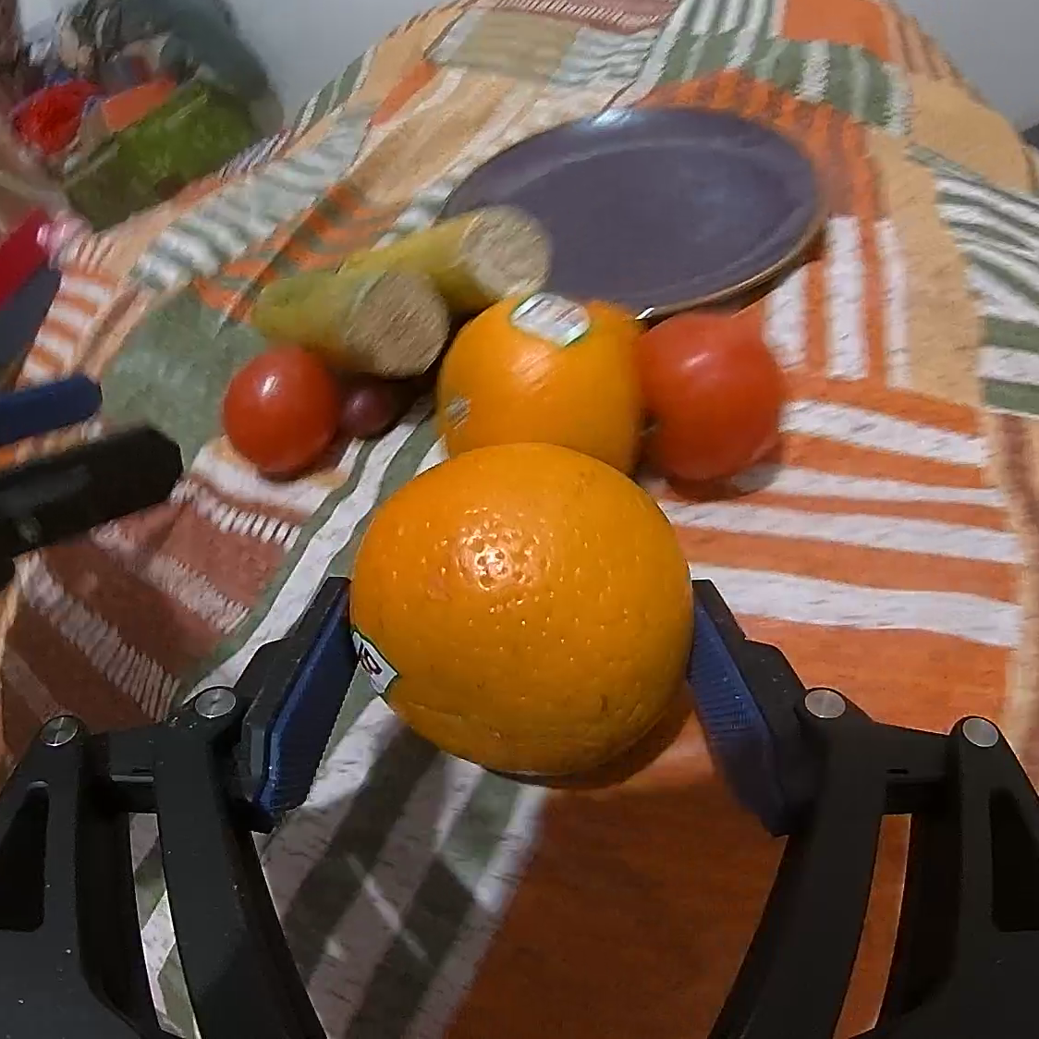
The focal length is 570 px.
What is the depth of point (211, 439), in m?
0.236
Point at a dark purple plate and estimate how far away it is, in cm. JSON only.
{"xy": [667, 210], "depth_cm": 25.4}
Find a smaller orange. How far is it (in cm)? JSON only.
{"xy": [543, 365], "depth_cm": 13.3}
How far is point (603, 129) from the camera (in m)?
0.286
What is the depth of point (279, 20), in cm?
110.9
